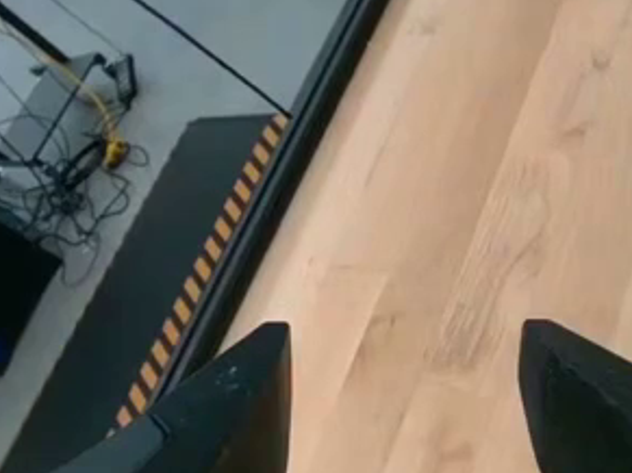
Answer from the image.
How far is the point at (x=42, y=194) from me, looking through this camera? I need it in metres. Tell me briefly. The point at (x=42, y=194) sits about 2.69 meters away.
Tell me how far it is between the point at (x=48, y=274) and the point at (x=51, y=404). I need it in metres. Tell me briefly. Looks like 0.59 meters.
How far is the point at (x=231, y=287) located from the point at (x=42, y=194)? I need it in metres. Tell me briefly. I'd say 2.41 meters.
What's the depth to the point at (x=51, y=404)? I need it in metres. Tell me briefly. I'd say 2.05 meters.
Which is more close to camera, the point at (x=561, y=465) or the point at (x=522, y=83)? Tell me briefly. The nearer one is the point at (x=561, y=465).
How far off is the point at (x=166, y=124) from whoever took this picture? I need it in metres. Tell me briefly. Close to 2.58 meters.
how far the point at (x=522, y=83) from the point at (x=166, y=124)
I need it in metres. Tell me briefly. Roughly 2.26 meters.
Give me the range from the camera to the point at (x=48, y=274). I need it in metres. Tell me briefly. About 2.49 meters from the camera.
